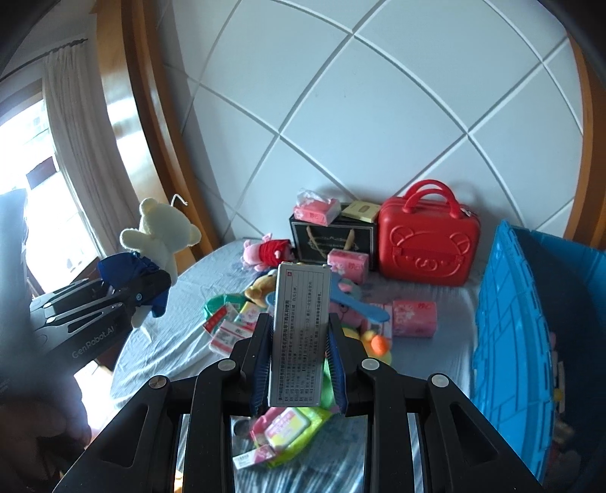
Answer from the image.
How far back from the lens is the bed at pixel (424, 364)? Use cm.
46 centimetres.
Out of the point at (176, 392) and the white printed medicine box at pixel (299, 334), which one is the farther away?
The white printed medicine box at pixel (299, 334).
Give me the depth of the point at (203, 257). Use cm.
111 centimetres.
How much distance separates the camera from the point at (420, 74)? Use cm.
42 centimetres.
Estimate how far from the lens the point at (311, 125) is. Use cm.
65 centimetres.
Estimate the distance from the camera to the point at (302, 219). Use cm.
71 centimetres.
